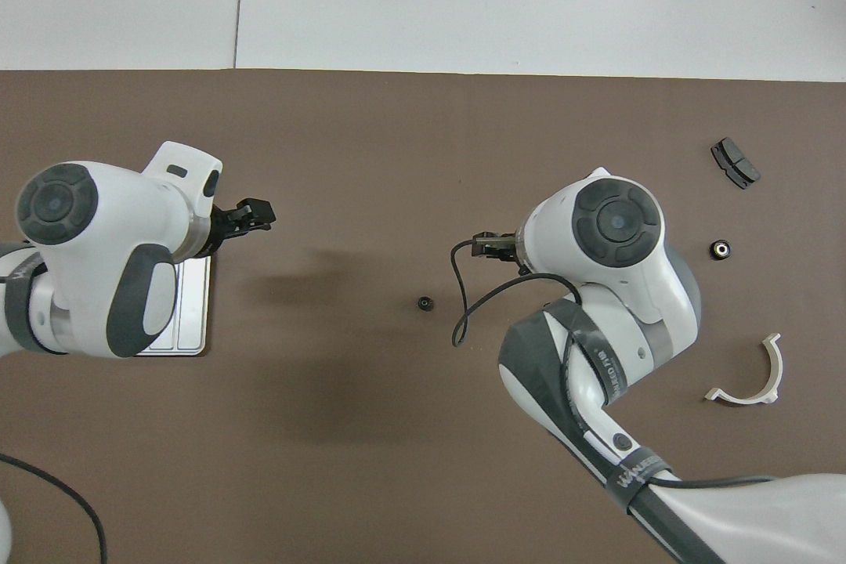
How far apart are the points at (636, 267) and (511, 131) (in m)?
0.568
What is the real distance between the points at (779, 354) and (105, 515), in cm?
107.9
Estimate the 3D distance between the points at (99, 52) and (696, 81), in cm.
103.7
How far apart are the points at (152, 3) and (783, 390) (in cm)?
125.5
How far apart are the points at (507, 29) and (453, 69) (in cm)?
12.4
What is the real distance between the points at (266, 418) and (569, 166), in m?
0.642
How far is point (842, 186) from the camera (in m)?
0.900
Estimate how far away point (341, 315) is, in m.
0.872
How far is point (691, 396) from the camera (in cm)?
85.6
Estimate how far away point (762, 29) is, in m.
0.954
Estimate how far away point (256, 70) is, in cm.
92.8
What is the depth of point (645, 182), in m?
0.902
